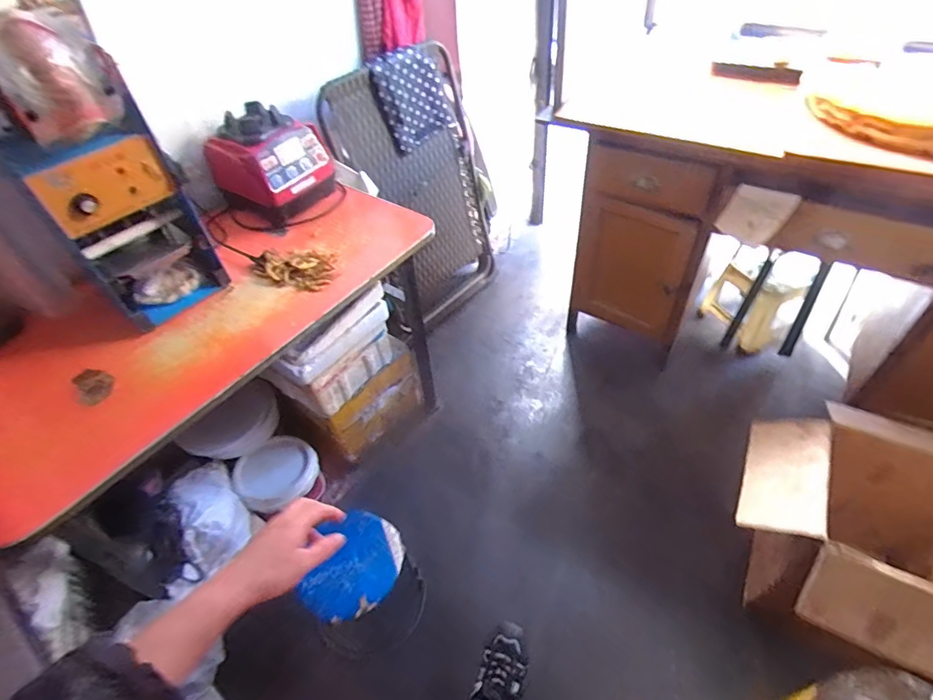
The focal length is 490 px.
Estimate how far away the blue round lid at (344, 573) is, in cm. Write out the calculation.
Opposite edges: (369, 511), (330, 623)
Real size ≈ 28.3 cm
Size in pixels = √((369 − 330)² + (623 − 511)²) = 119 px
Depth = focal length × real size / size in pixels = 490 × 28.3 / 119 = 116.5 cm
